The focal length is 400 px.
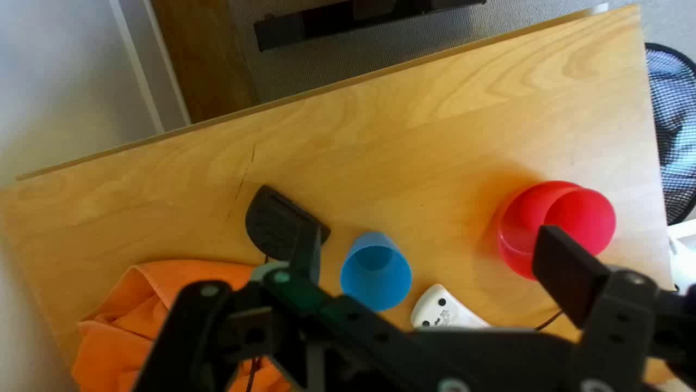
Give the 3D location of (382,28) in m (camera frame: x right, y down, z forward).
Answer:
(0.093, -0.490, 1.155)

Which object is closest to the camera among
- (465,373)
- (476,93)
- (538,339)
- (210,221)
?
(465,373)

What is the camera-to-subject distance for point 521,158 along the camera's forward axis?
1.555 ft

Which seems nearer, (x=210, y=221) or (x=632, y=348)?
(x=632, y=348)

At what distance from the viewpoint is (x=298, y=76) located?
46.70 inches

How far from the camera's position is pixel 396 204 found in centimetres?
48.9

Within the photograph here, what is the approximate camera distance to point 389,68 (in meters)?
0.476

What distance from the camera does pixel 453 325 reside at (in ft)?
1.598

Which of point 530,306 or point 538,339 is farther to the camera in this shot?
point 530,306

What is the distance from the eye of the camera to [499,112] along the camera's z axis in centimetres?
46.3

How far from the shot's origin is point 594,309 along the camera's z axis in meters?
0.094

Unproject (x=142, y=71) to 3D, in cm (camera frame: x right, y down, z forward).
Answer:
(-54.4, -33.2, 104.4)

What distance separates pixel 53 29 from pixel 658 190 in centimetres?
102.0

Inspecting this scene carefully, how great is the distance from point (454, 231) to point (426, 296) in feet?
0.289

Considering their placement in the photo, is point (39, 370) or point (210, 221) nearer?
point (210, 221)

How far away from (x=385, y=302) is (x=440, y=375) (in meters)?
0.377

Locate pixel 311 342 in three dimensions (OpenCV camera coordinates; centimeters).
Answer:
(-0.9, 3.5, 9.5)

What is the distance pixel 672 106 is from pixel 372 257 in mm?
795

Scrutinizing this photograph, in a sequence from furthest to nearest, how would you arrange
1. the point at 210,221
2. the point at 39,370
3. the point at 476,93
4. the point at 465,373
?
the point at 39,370, the point at 210,221, the point at 476,93, the point at 465,373

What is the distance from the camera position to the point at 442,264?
508 millimetres

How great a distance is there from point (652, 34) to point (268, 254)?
1.264 meters

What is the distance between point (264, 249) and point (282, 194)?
0.070m

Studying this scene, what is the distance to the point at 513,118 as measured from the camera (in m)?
0.464
